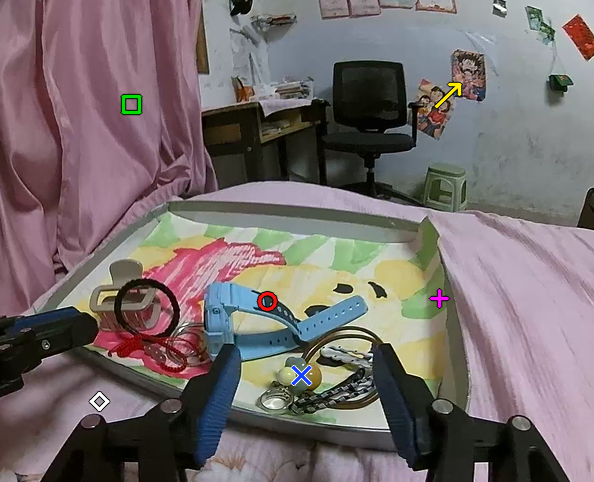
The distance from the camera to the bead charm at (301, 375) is 150 mm.
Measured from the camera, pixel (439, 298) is 213 mm away.
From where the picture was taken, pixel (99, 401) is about 141 mm away.
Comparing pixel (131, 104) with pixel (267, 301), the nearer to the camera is pixel (267, 301).
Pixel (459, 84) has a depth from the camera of 1500 mm.
